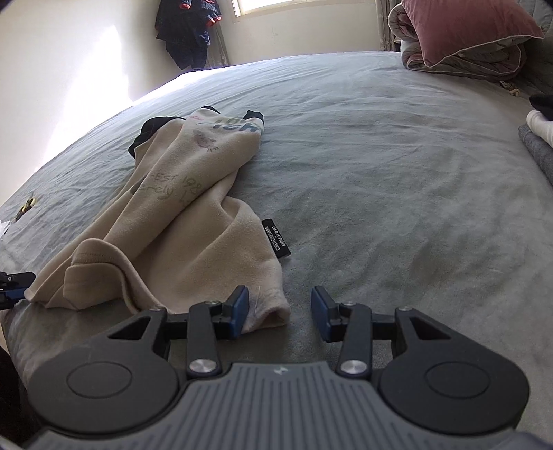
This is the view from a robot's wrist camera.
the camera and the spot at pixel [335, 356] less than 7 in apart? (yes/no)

Yes.

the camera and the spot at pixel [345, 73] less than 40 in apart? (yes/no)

Yes.

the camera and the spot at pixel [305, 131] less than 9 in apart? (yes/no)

No.

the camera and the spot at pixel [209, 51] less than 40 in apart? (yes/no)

No.

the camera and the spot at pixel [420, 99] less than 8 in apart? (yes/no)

No.

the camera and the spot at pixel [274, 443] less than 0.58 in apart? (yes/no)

No.

